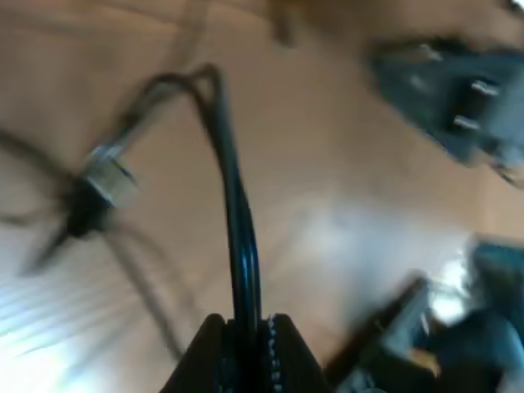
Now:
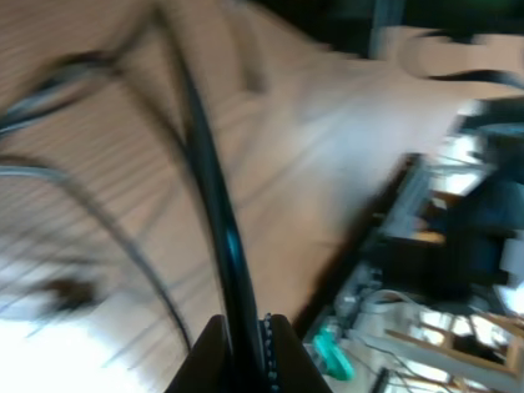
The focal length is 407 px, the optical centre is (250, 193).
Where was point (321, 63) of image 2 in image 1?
[361, 177]
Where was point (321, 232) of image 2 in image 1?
[328, 327]
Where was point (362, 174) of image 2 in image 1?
[373, 282]
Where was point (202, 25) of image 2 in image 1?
[280, 129]
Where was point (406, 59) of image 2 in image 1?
[429, 188]
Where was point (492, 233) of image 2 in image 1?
[485, 369]
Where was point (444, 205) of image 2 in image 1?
[430, 326]
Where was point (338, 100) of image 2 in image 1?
[368, 212]
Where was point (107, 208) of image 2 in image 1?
[170, 263]
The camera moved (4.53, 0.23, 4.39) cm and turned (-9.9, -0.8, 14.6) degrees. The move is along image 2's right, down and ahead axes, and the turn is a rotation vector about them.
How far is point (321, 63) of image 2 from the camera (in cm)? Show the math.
Match in image 1: (361, 177)
Lens distortion: small
With the camera's turn undone = (361, 177) rotated by (9.9, 0.8, -14.6) degrees = (353, 76)
Parallax in x = 353 - 321 = 32 px
Pixels from centre = 353 - 250 = 103 px
Depth = (focal length * move right - pixels from centre * move ahead) / parallax = (407 * 4.53 - 103 * 4.39) / 32 = (1843.71 - 452.17) / 32 = 1391.54 / 32 = 43.5 cm
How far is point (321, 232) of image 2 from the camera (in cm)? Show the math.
Match in image 1: (328, 327)
Lens distortion: small
With the camera's turn undone = (328, 327) rotated by (9.9, 0.8, -14.6) degrees = (352, 230)
Parallax in x = 352 - 321 = 31 px
Pixels from centre = 352 - 250 = 102 px
Depth = (focal length * move right - pixels from centre * move ahead) / parallax = (407 * 4.53 - 102 * 4.39) / 31 = (1843.71 - 447.78) / 31 = 1395.93 / 31 = 45.0 cm
